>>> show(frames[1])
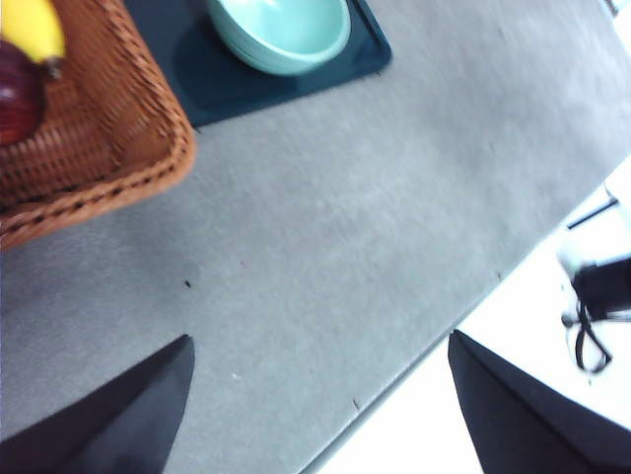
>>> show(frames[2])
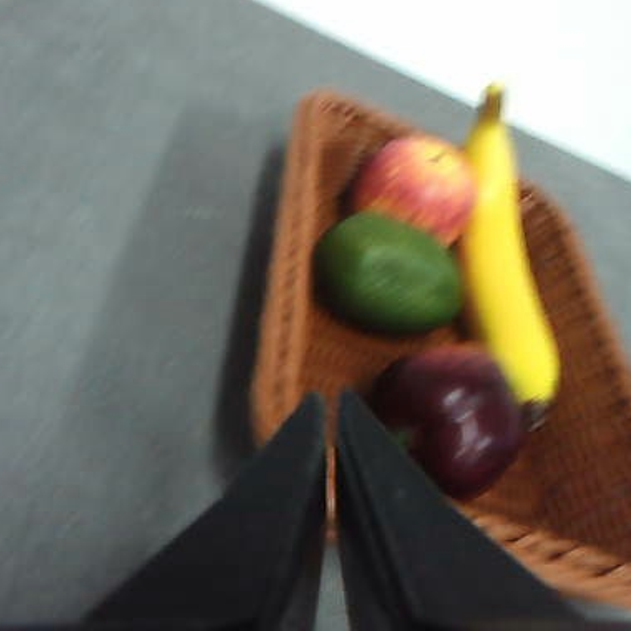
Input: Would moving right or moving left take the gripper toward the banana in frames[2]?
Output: right
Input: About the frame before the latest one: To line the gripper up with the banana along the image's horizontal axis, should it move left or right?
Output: left
